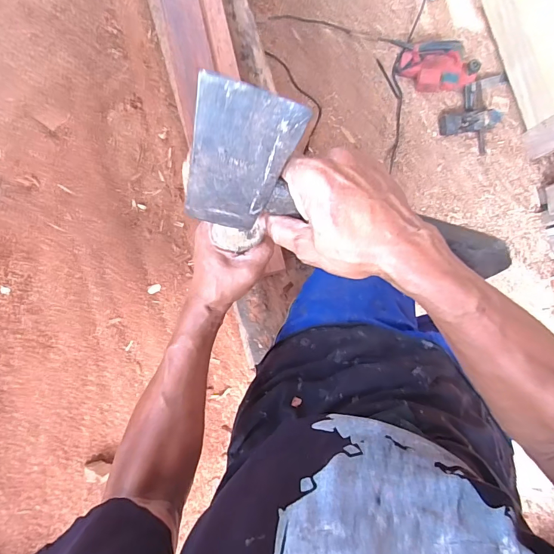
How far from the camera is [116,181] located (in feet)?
2.515

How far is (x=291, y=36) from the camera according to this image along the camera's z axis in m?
1.372

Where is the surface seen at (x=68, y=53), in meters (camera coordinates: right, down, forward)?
(-0.426, -0.456, 0.777)

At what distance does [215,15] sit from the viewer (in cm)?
65.0

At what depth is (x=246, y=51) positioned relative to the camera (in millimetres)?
686

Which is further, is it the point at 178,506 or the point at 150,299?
the point at 150,299

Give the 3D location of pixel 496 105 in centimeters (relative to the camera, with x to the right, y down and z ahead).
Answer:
(80.0, -62.4, 138.5)

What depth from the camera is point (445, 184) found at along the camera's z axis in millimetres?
1339

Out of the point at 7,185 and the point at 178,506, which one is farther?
the point at 7,185

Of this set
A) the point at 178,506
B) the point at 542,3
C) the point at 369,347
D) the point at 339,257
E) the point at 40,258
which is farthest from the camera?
the point at 542,3

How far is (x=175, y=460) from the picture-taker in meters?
0.382

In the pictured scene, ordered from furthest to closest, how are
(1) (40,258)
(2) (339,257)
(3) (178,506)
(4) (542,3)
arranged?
1. (4) (542,3)
2. (1) (40,258)
3. (3) (178,506)
4. (2) (339,257)

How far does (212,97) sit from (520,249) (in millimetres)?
1398

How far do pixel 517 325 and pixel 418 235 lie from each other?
4.06 inches

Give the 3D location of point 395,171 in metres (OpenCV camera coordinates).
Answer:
(0.412, -0.369, 1.325)

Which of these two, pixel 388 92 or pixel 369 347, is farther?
pixel 388 92

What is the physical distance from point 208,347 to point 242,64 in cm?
52.6

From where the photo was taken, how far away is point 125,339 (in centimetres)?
76.6

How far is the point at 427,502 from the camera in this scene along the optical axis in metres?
0.289

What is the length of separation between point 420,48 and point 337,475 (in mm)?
1417

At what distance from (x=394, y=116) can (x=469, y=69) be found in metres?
0.295

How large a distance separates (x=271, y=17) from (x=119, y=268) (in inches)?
45.51

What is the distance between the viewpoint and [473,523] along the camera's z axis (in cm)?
27.2
